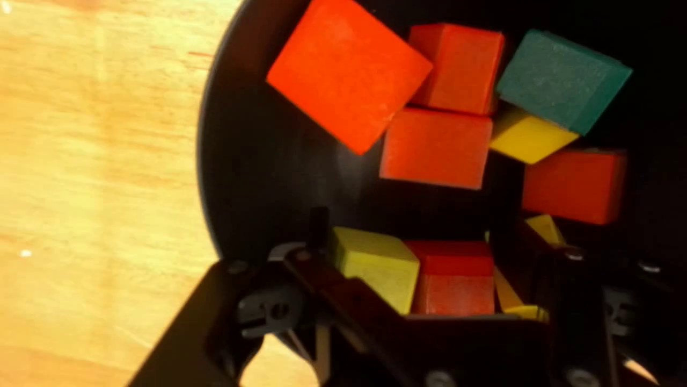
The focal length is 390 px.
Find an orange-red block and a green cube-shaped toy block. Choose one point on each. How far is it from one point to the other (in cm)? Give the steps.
Orange-red block: pixel (349, 73), depth ≈ 12.5 cm
Green cube-shaped toy block: pixel (561, 81), depth ≈ 12.3 cm
Offset across the image ≈ 6.6 cm
Depth offset = 12.5 - 12.3 = 0.2 cm
Total distance = √(offset across the image² + depth offset²) = √(6.6² + 0.2²) = 6.6 cm
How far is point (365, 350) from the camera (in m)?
0.080
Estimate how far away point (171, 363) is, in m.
0.079
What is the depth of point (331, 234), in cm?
16.1
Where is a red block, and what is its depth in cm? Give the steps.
Position in the image: (437, 140)
Edge pixels: (384, 141), (487, 154)
Apparent size = √((487 - 384)² + (154 - 141)²) = 104 px
Physical size ≈ 3.5 cm
Distance = focal length · physical size / apparent size = 390 · 3.5 / 104 = 13.1 cm
